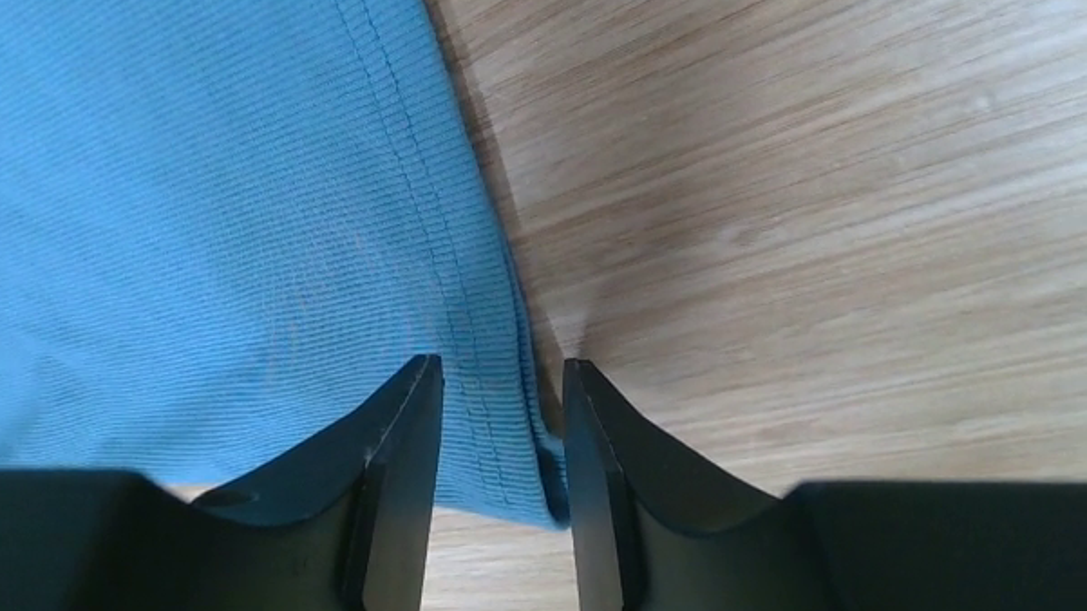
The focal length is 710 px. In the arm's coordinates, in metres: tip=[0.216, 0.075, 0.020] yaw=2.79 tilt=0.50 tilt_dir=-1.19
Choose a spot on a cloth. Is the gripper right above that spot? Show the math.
Cloth: pixel (208, 197)
Spot straight below the gripper: (506, 359)
Error right in the picture ≈ -0.075 m
Error up in the picture ≈ 0.025 m
Picture right, in the arm's axes = (cos(yaw), sin(yaw)) = (cos(2.79), sin(2.79)) = (-0.939, 0.344)
Picture up, in the arm's axes = (-sin(yaw), cos(yaw)) = (-0.344, -0.939)
Move = error right × picture right + error up × picture up = -0.075 × (-0.939, 0.344) + 0.025 × (-0.344, -0.939) = (0.062, -0.049) m
Target = tip + move = (0.216, 0.075) + (0.062, -0.049) = (0.278, 0.026) m
Distance to move = √(0.062² + (-0.049)²) = 0.079 m
Lined up (within 0.02 m)? 0.079 ≥ 0.02, so no
